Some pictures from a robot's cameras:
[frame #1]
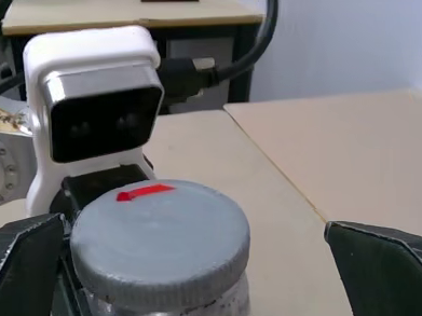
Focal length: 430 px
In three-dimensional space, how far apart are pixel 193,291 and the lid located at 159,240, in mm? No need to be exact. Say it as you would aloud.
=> Sixteen millimetres.
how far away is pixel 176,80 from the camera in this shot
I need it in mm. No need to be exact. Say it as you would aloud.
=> One hundred seventy millimetres.
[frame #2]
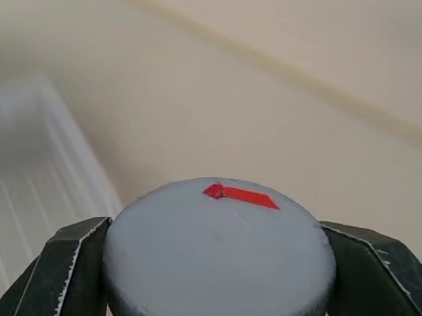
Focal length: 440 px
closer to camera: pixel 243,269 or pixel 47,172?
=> Pixel 243,269.
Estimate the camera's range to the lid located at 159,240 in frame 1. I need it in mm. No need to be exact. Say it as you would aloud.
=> One hundred one millimetres.
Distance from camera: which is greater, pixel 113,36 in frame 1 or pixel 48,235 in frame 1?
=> Pixel 113,36 in frame 1.
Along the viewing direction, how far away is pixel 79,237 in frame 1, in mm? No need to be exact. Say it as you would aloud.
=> One hundred three millimetres.
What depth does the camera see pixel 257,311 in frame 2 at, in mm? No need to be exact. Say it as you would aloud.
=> Seventy-four millimetres.
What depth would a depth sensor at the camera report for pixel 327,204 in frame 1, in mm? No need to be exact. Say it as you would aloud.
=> Four hundred eighty-three millimetres.
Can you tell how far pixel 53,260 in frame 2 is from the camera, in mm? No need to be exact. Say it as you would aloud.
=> Seventy-one millimetres.
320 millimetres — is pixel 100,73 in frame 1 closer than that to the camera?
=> Yes.
